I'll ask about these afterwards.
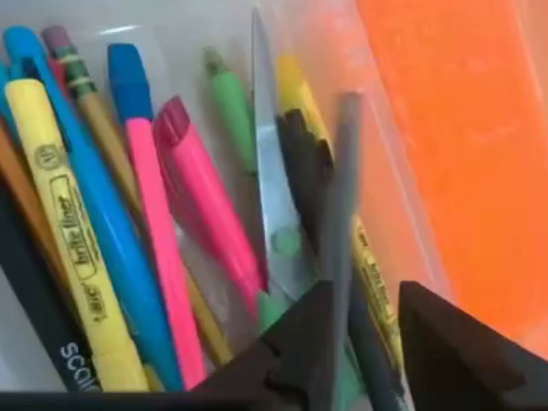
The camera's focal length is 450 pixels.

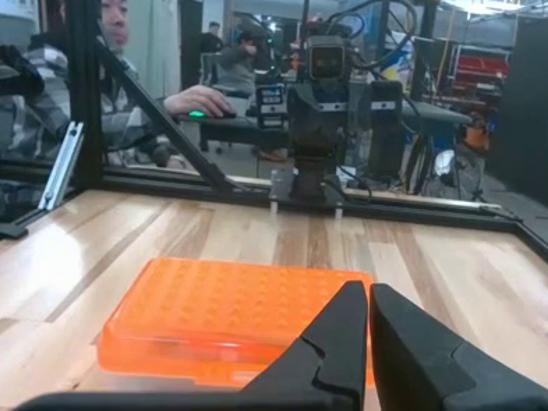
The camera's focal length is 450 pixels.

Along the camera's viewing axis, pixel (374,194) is 82.8 centimeters out.
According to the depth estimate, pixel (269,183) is 85.0 centimeters from the camera.
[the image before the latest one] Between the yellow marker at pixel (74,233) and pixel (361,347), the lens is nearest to the yellow marker at pixel (74,233).
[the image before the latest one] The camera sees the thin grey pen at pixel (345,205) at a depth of 16.3 centimeters.
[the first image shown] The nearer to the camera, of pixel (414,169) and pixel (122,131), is pixel (122,131).
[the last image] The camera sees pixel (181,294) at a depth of 36.0 centimeters.
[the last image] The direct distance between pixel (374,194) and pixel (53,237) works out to 52.0 centimeters.
